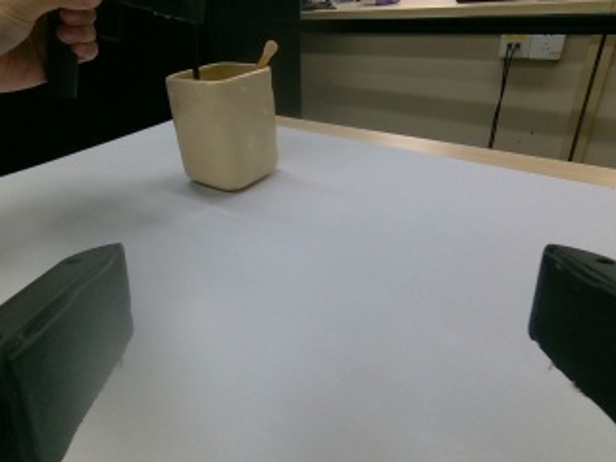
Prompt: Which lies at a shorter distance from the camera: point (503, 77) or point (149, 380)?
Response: point (149, 380)

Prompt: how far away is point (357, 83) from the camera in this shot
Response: 166.4 cm

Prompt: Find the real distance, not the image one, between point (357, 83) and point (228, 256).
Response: 149.3 cm

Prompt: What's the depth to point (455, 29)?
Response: 105.6 cm

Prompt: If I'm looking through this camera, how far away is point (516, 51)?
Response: 129.9 cm

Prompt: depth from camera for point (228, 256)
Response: 32.3 cm

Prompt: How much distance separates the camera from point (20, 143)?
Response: 75.2 cm

